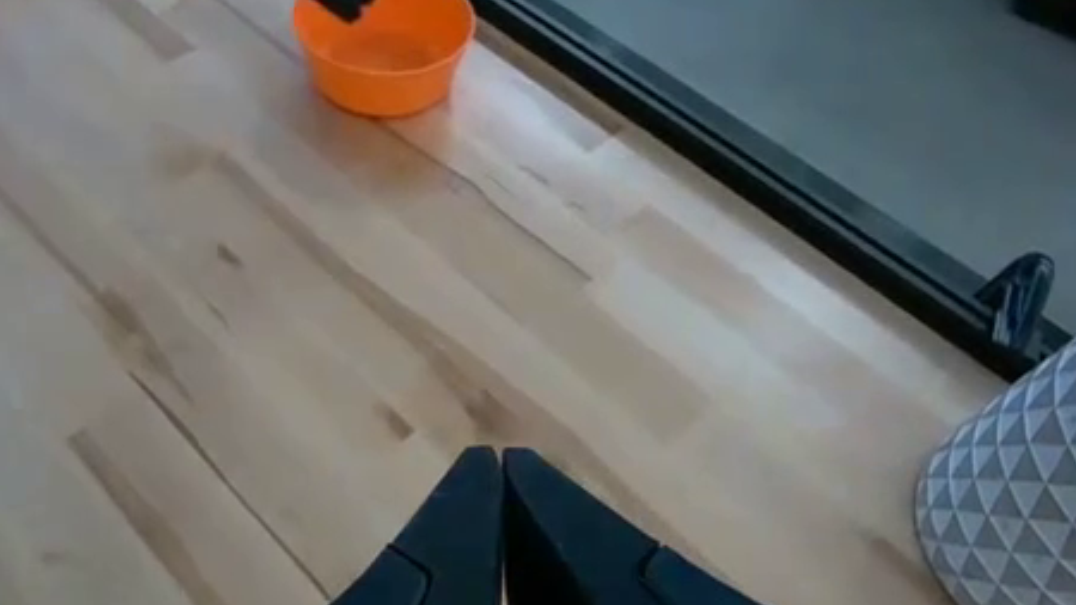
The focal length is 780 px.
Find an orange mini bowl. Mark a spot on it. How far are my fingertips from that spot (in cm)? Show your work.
Where the fingertips would meet: at (519, 488), depth ≈ 10.9 cm
Orange mini bowl: at (417, 29), depth ≈ 54.5 cm
Forward = object depth - fingertip depth = 54.5 - 10.9 = 43.6 cm
Right of the fingertips ≈ -2.9 cm
Down from the fingertips ≈ -24.7 cm
Distance = √(forward² + right² + down²) = √(43.6² + (-2.9)² + (-24.7)²) = 50.2 cm
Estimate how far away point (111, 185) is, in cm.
46.8
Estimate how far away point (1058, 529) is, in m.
0.31
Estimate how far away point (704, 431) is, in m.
0.41
